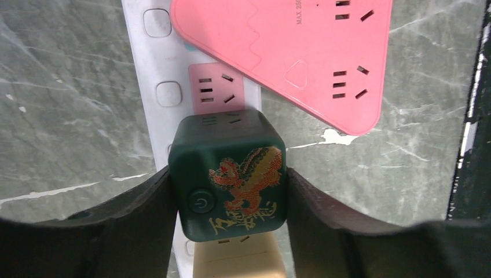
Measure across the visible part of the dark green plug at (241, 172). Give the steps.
Real span ≈ 5.5 cm
Opposite edges: (171, 182), (285, 166)
Apparent span = √((285 − 171)² + (182 − 166)²) = 115 px
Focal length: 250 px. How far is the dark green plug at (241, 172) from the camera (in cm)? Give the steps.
Depth = focal length × real span / apparent span = 250 × 5.5 / 115 = 12.0 cm
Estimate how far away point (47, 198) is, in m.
0.207
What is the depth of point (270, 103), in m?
0.202
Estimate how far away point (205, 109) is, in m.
0.167
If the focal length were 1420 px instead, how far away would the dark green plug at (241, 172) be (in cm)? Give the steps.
Depth = focal length × real span / apparent span = 1420 × 5.5 / 115 = 67.9 cm
